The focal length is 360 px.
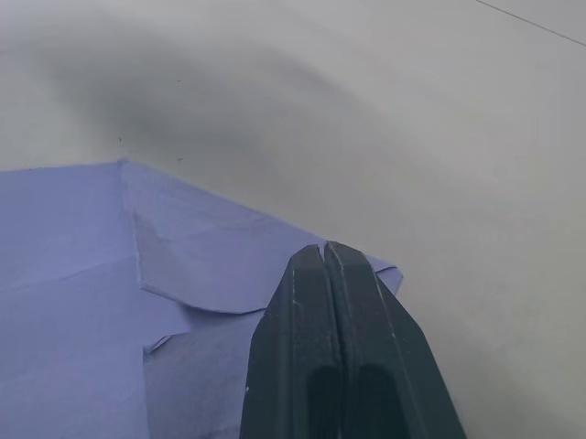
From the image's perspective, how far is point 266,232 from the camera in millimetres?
113

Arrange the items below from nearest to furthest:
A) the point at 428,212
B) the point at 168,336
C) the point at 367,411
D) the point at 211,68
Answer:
1. the point at 367,411
2. the point at 168,336
3. the point at 428,212
4. the point at 211,68

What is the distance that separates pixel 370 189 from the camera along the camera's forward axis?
13.0 centimetres

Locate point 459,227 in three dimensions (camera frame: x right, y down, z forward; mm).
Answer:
(55, 3, 118)

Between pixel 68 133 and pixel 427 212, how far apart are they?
14.5 centimetres

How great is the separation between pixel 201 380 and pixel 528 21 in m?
0.280

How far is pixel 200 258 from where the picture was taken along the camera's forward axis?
0.336ft

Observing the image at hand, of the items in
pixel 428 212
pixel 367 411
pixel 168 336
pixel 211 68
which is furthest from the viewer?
pixel 211 68

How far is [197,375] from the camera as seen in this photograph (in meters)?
0.081

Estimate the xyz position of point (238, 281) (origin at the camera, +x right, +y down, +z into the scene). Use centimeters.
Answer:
(-1.5, 1.8, 9.8)

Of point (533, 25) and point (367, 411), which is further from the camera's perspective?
point (533, 25)

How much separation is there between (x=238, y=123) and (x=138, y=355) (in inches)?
4.00

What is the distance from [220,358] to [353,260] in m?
0.039

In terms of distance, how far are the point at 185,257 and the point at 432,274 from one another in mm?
73

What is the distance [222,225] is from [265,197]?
0.021 m

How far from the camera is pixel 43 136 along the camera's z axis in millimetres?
146

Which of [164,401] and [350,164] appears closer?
[164,401]

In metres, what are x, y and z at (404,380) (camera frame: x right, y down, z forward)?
(0.017, 0.026, 0.055)

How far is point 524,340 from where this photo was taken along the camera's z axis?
0.311ft

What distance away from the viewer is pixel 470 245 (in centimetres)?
11.4

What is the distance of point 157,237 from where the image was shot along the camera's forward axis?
0.106m

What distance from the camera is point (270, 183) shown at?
13.1 centimetres

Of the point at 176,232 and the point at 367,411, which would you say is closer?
the point at 367,411
